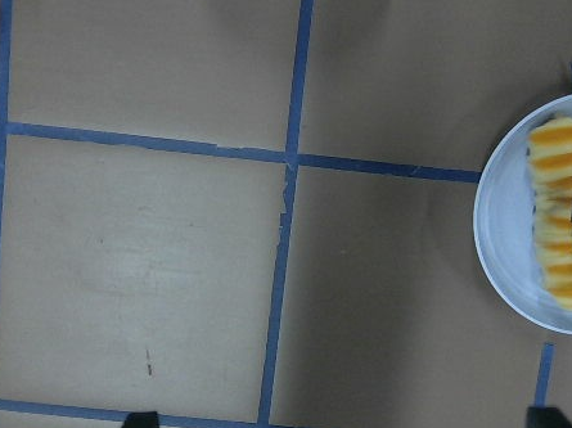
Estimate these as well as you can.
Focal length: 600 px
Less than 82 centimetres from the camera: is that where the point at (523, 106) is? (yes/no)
Yes
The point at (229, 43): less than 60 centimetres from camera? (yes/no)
Yes
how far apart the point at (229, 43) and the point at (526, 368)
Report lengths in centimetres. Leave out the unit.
38.0
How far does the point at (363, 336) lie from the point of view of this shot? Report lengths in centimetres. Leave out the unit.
51.8
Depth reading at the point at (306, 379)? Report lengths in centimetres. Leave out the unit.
52.2
